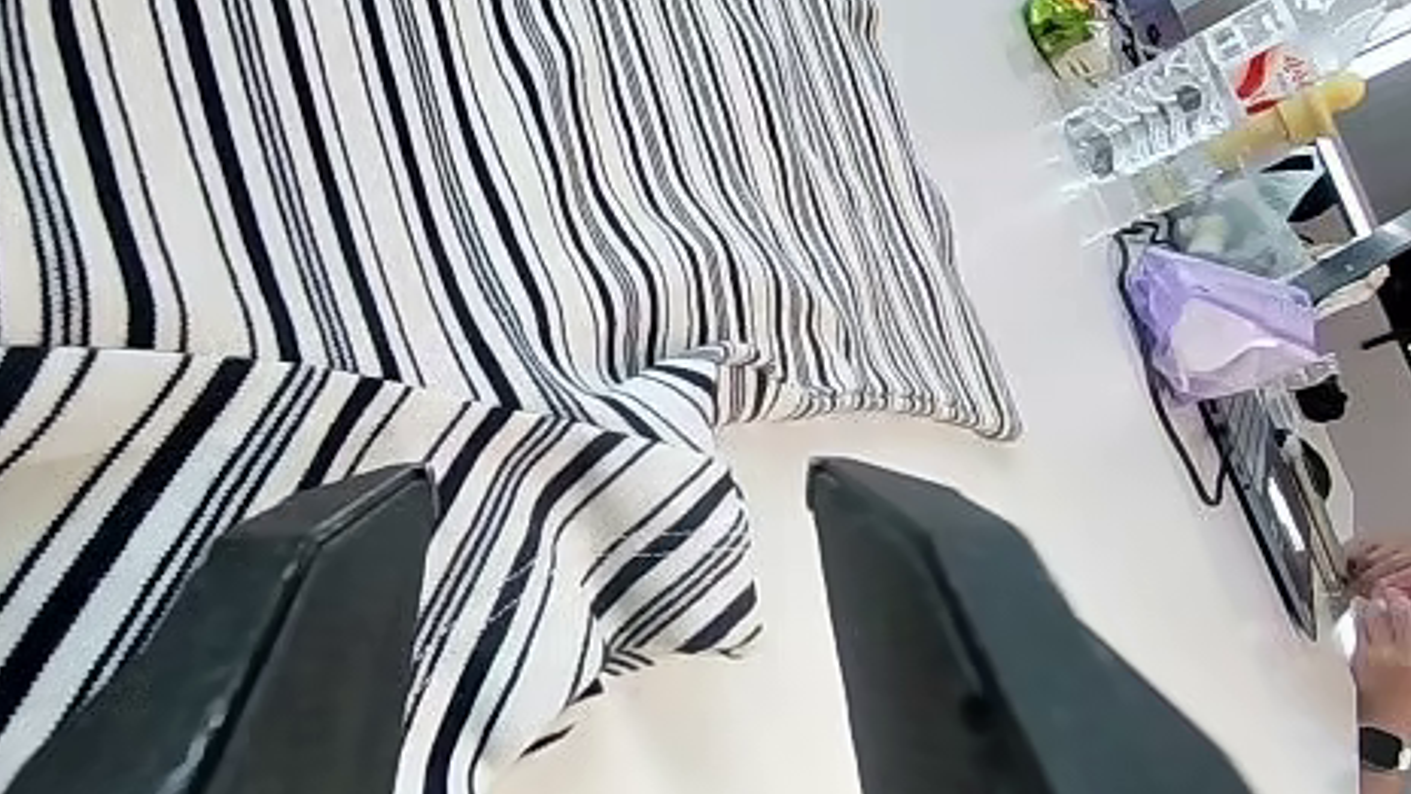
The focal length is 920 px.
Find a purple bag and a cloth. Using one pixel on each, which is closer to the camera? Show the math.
Purple bag: at (1230, 330), depth ≈ 61.9 cm
Cloth: at (235, 77), depth ≈ 14.2 cm
Depths: 14.2 < 61.9
Closer: cloth
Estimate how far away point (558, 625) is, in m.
0.144
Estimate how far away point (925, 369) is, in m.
0.321
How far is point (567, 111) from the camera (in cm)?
20.6
